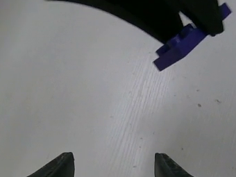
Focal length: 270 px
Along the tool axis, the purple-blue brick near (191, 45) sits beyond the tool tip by 0.076m.
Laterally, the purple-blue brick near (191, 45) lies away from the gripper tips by 0.052m right.
